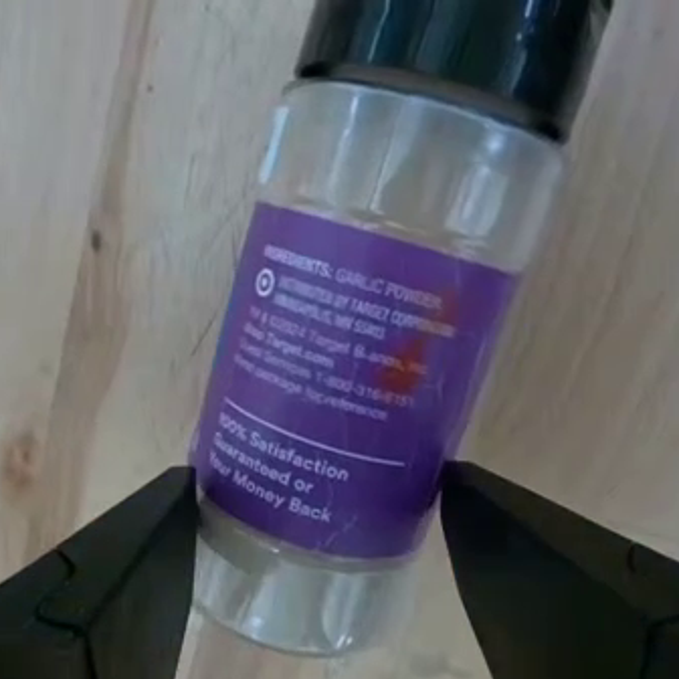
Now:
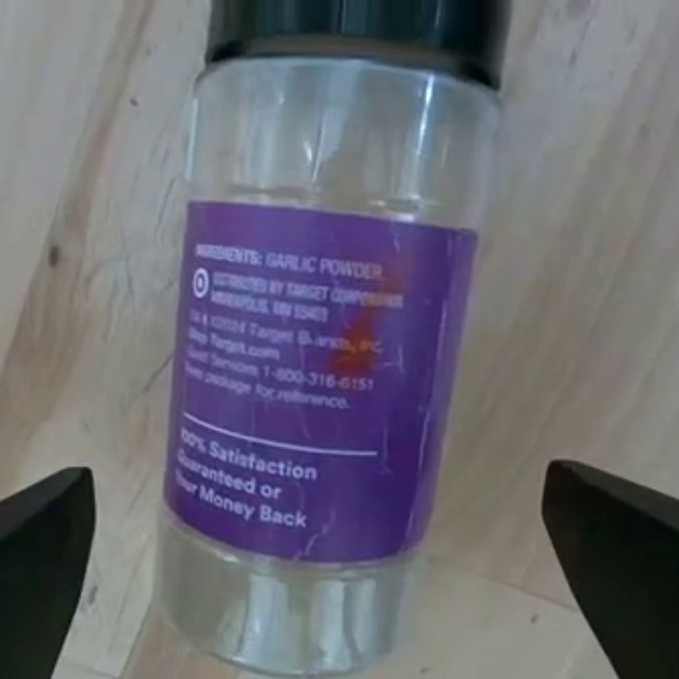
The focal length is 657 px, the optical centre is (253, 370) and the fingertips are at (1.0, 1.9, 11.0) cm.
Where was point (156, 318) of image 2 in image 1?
[194, 286]
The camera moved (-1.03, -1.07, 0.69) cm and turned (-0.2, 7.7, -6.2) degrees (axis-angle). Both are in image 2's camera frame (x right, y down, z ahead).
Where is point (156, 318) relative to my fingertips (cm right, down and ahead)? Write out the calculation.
In image 1: (194, 286)
Lens distortion: small
With the camera's turn undone = (194, 286) rotated by (0.2, -7.7, 6.2) degrees = (113, 271)
Shift in y = 271 − 318 = -47 px
Pixels from centre = 271 − 370 = -99 px
Depth = (focal length × move down − pixels from centre × move ahead) ÷ shift = (657 × (-1.07) − (-99) × 0.69) ÷ (-47) = (-702.99 − (-68.31)) ÷ (-47) = -634.68 ÷ (-47) = 13.5 cm
Right of the camera = (x − centre x) × depth ÷ focal length = (156 − 253) × 13.5 ÷ 657 = -2.0 cm
Down from the camera = (y − centre y) × depth ÷ focal length = (318 − 370) × 13.5 ÷ 657 = -1.1 cm
From the fingertips = (right, down, depth) − fingertips = (-2.0, -1.1, 13.5) − (1.0, 1.9, 11.0) = (-3.0, -3.0, 2.5) cm
Between the fingers? no
